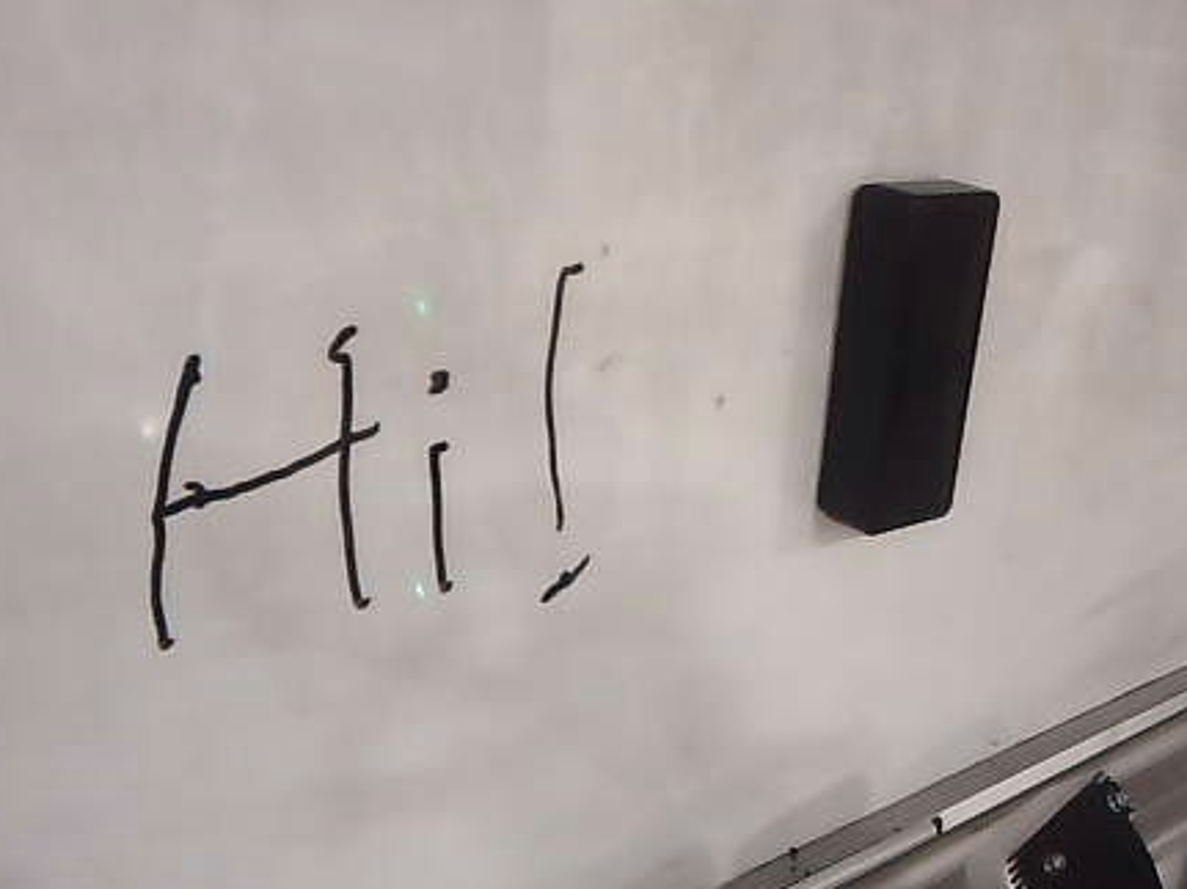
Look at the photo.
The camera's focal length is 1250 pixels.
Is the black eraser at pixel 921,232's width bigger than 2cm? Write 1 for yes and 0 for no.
1
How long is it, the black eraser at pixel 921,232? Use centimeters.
12cm
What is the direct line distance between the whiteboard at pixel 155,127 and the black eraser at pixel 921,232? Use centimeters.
23cm
